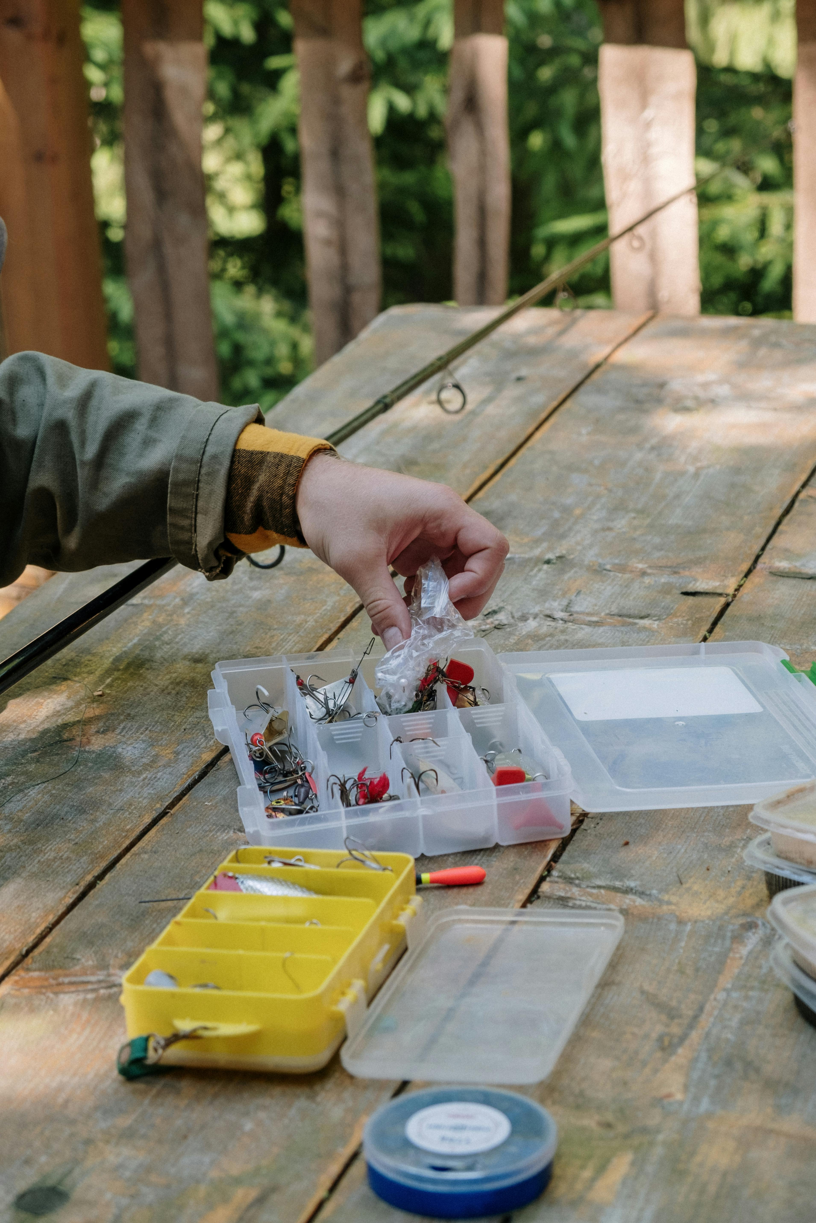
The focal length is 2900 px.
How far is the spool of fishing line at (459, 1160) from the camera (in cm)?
152.7
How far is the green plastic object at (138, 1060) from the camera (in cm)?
160.7
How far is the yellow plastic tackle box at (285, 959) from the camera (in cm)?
162.7
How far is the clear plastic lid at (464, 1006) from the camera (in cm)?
163.7
